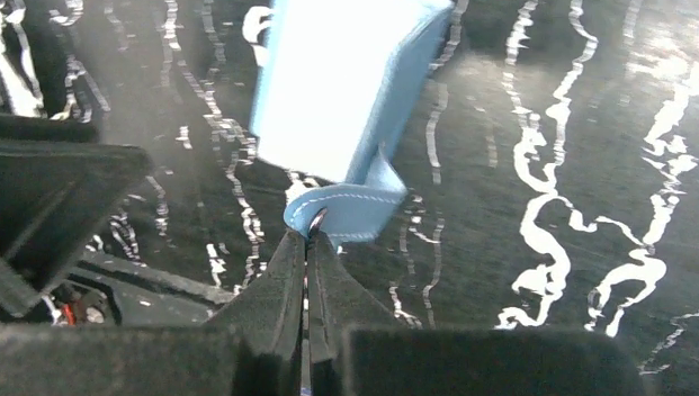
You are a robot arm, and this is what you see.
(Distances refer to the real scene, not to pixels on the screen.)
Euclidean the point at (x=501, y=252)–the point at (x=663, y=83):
4.4 inches
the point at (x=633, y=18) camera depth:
7.5 inches
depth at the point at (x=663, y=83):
7.9 inches
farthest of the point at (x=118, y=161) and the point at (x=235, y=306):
The point at (x=118, y=161)
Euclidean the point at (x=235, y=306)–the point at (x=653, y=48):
7.5 inches
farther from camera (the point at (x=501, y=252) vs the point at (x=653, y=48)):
The point at (x=501, y=252)
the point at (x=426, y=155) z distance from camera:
10.0 inches
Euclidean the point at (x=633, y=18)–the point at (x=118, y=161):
8.6 inches
